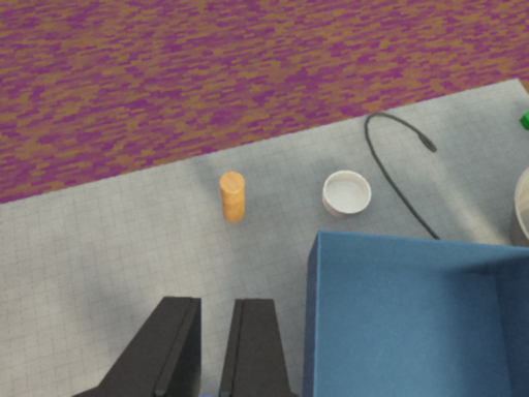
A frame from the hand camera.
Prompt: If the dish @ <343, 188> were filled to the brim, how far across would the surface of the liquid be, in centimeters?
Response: About 5.1 cm.

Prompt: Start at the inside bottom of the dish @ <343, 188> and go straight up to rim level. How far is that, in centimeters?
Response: About 1.7 cm.

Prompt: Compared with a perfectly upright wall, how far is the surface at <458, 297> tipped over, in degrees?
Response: About 90°.

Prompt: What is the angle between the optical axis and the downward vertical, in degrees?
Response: About 26°.

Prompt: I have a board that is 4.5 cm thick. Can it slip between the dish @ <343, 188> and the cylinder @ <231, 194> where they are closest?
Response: Yes.

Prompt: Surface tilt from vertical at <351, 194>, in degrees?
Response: About 90°.

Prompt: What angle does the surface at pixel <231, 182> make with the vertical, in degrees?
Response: About 90°.

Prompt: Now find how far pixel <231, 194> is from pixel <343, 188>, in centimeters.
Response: About 15.4 cm.

